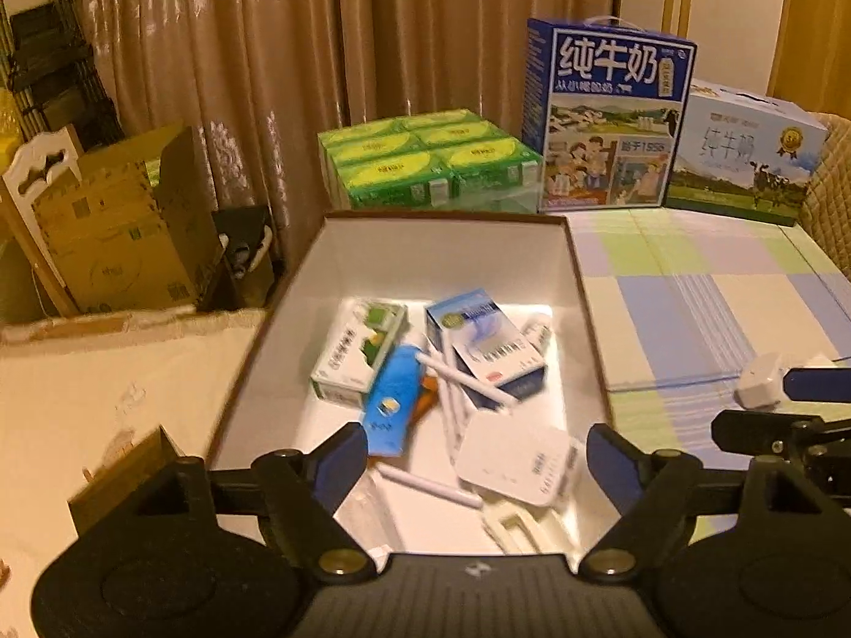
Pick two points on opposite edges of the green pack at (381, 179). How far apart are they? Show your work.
Physical span ~ 13.6 cm
Endpoints: (338, 180), (449, 179)
Span in the image = sqrt((449 - 338)**2 + (180 - 179)**2) = 111 px
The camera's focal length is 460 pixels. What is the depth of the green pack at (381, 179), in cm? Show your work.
Distance from the camera = focal length * physical span / span in the image = 460 * 13.6 / 111 = 56.4 cm
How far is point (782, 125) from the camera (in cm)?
56.0
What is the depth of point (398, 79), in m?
1.325
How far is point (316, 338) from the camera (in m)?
0.427
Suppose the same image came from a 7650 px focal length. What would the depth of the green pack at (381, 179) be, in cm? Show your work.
Distance from the camera = focal length * physical span / span in the image = 7650 * 13.6 / 111 = 937.3 cm
